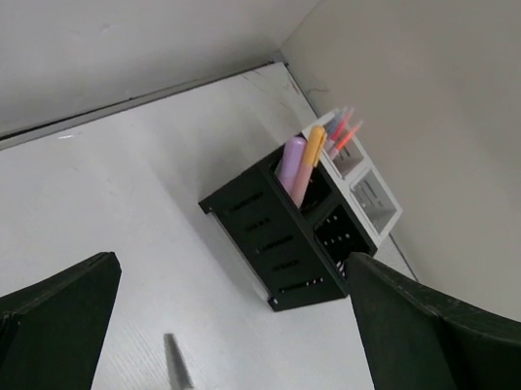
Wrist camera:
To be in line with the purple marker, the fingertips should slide 0.06 m to the right.
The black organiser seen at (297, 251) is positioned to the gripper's right.
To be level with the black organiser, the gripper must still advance 0.17 m.
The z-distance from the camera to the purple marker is 0.43 m.
